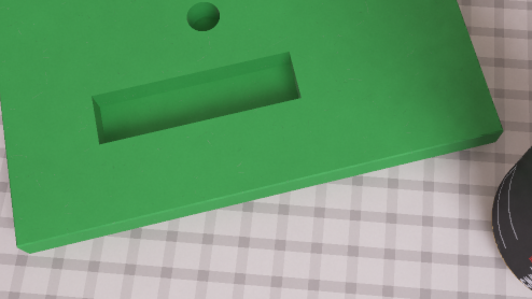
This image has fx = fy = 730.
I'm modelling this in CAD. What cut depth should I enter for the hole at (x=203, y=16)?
1.1cm
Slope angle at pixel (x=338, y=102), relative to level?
0°
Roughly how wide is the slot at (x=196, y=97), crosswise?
1.8cm
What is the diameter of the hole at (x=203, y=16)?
1.2cm
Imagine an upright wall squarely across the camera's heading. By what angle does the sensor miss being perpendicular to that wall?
19°
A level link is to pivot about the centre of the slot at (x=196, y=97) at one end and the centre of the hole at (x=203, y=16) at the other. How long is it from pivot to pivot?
3.1cm
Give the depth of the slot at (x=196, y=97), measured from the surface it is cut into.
1.0cm
